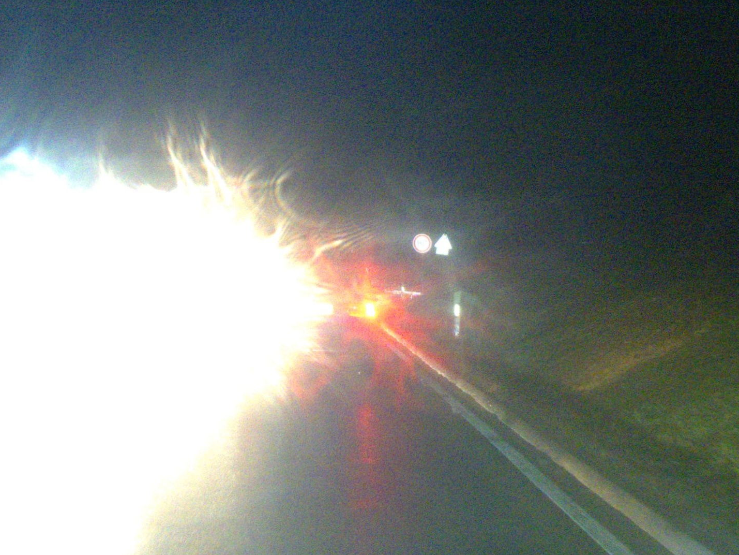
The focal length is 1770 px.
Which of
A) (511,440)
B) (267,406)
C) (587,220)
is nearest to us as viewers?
(511,440)

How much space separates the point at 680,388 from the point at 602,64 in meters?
22.0

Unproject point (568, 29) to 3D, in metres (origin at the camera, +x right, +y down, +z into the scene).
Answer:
(4.11, -5.10, 36.73)

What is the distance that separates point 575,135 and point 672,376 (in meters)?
28.0

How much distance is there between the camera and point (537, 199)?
185ft

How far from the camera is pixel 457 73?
4806 centimetres

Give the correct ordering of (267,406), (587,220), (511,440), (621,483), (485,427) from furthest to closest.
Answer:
1. (587,220)
2. (267,406)
3. (485,427)
4. (511,440)
5. (621,483)

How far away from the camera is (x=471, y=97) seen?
51381 millimetres

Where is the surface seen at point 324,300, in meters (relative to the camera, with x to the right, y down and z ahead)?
(-0.57, 0.29, 22.53)

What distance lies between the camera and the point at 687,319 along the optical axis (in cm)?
2359

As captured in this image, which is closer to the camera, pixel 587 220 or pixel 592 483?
pixel 592 483

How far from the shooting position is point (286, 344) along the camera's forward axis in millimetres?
22559

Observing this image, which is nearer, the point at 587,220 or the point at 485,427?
the point at 485,427

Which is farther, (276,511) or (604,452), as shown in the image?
(604,452)

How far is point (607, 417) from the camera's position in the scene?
57.2 feet

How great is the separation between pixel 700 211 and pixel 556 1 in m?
7.81

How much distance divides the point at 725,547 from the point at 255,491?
368 cm

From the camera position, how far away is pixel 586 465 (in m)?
13.4

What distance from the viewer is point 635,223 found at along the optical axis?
1472 inches

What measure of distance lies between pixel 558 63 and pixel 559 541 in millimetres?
26354

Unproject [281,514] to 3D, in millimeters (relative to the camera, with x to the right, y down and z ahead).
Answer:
(-535, 1424, 10701)

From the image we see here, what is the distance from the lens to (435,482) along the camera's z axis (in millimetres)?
12661

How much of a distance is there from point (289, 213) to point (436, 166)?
34351mm
